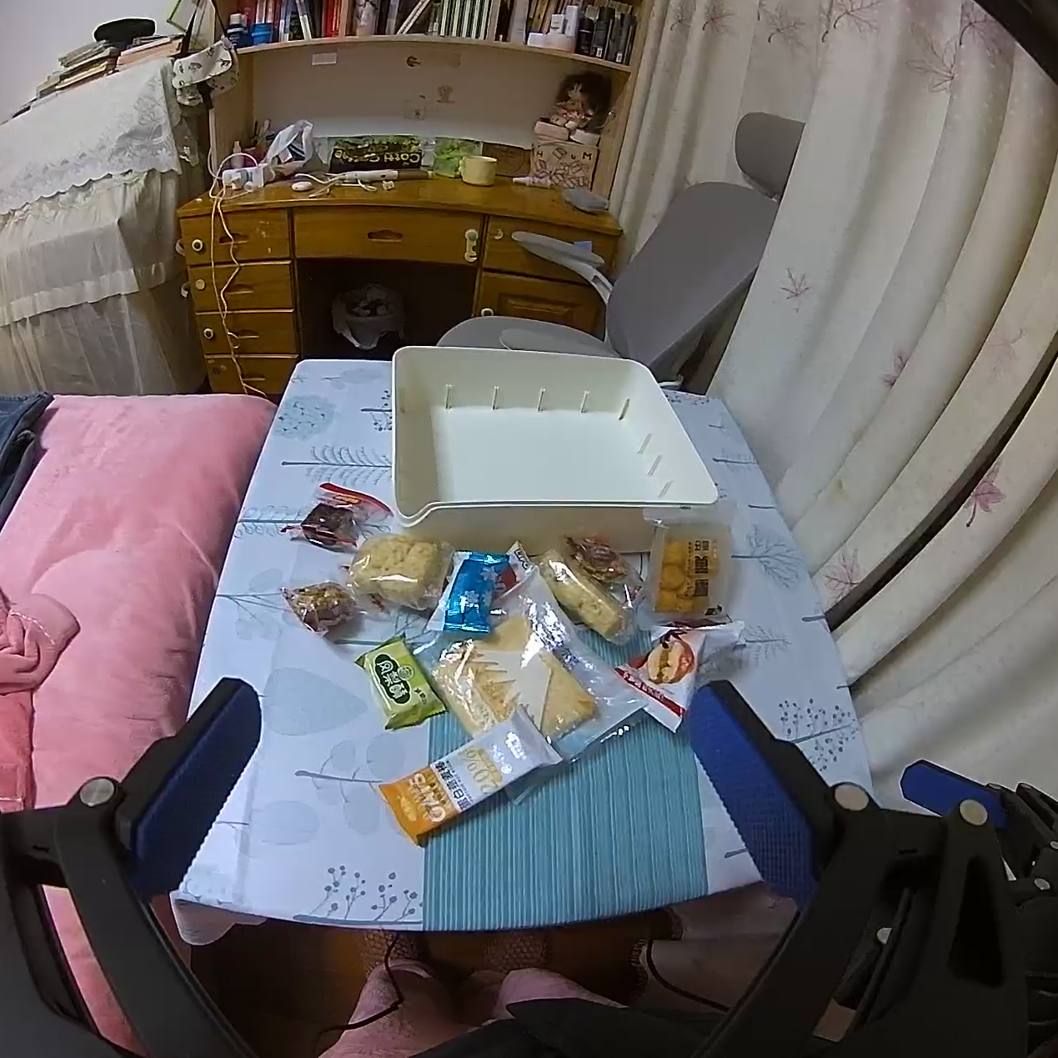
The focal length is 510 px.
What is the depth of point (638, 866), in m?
0.33
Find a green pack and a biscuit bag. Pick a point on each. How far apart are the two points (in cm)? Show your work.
Green pack: at (402, 684), depth ≈ 39.9 cm
Biscuit bag: at (689, 571), depth ≈ 44.8 cm
Difference in the image plane ≈ 27.4 cm
Depth difference = 44.8 - 39.9 = 4.9 cm
Straight-line distance = √(difference in the image plane² + depth difference²) = √(27.4² + 4.9²) = 27.8 cm
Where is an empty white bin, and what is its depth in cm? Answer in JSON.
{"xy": [548, 442], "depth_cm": 62.2}
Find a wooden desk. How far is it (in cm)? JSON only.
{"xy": [389, 250], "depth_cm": 117.5}
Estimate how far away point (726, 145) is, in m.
0.74
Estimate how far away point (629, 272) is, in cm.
104.2
